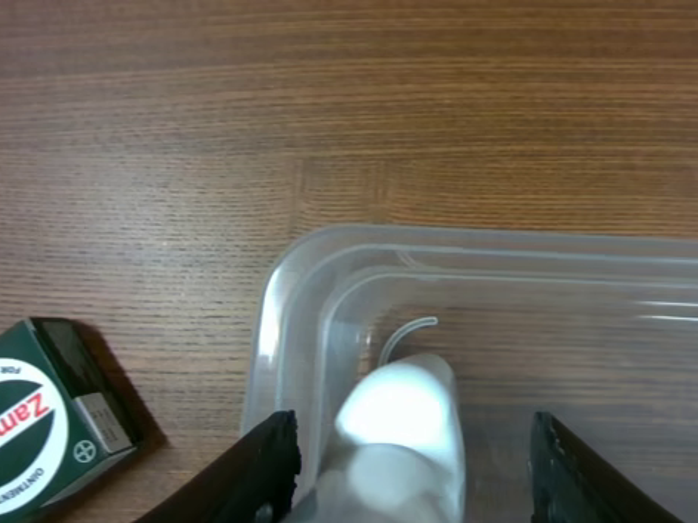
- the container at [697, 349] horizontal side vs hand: Right
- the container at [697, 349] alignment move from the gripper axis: 11.6 cm to the right, 4.5 cm down
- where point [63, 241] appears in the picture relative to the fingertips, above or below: Above
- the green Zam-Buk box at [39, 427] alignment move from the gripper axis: 14.0 cm to the left, 5.9 cm down
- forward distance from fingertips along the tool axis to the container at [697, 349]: 9.2 cm
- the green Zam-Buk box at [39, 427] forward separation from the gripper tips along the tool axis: 6.0 cm
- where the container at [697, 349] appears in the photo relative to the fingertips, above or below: Above
